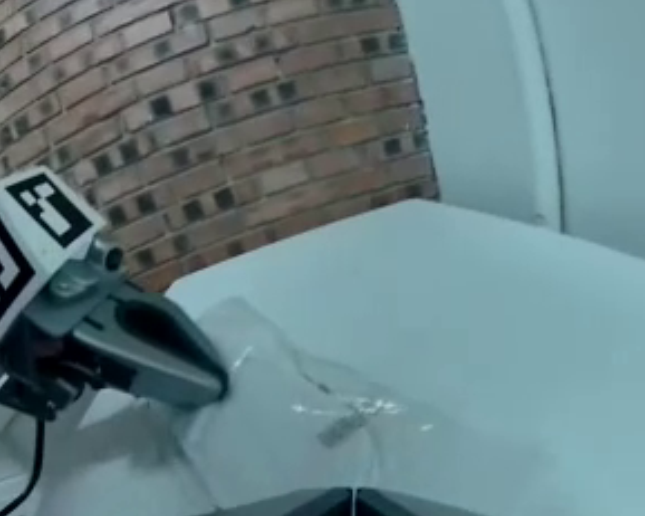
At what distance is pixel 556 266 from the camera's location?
0.305 meters

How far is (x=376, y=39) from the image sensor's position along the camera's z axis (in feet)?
2.471

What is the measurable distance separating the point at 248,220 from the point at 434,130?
1.617 ft

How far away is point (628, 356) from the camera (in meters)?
0.164

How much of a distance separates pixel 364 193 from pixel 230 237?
1.130ft

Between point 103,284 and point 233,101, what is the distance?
2.138ft

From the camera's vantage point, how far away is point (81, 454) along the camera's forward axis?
9.60 inches

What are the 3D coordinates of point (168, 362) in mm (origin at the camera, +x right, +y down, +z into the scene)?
(-101, 65, 204)

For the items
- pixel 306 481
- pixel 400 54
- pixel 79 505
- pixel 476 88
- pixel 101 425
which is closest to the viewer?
pixel 306 481

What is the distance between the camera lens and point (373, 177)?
2.750ft

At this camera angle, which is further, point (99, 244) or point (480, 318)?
point (480, 318)

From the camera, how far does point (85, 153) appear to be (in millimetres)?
726

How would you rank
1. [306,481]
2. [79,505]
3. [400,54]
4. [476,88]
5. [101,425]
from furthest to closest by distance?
[400,54] > [476,88] > [101,425] > [79,505] > [306,481]

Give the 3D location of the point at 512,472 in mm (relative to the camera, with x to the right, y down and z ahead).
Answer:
(92, 102, 127)

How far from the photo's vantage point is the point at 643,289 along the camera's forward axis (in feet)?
0.724

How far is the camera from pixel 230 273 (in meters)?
0.657

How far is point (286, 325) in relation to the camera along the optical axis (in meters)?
0.360

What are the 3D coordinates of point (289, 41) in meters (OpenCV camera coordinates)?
(-0.081, -0.493, 0.733)

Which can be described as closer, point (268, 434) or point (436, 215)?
point (268, 434)

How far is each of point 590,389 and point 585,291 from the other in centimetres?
13.0

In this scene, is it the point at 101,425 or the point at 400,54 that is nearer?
the point at 101,425

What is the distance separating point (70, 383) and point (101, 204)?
2.287 ft

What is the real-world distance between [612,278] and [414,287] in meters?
0.201
